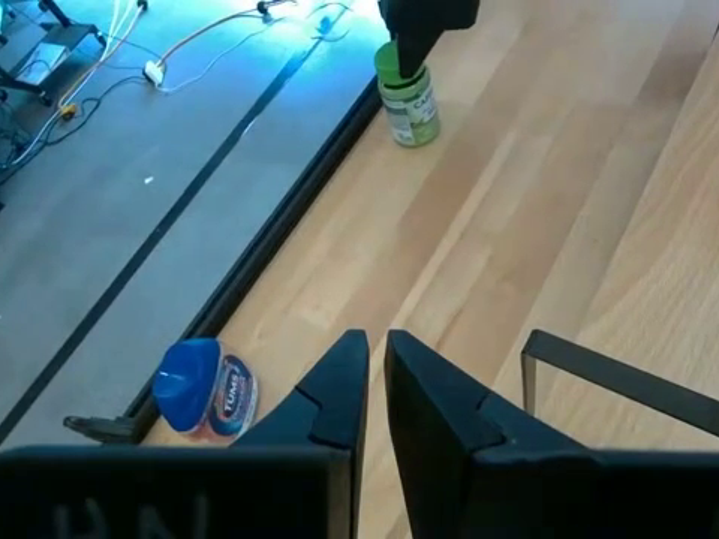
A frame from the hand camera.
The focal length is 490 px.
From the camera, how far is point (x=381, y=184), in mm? 494
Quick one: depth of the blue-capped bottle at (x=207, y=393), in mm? 336
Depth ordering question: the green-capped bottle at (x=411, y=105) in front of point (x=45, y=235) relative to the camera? yes
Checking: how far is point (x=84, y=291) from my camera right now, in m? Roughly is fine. 1.78
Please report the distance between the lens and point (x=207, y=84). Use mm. 2268
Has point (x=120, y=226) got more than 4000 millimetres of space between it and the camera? no
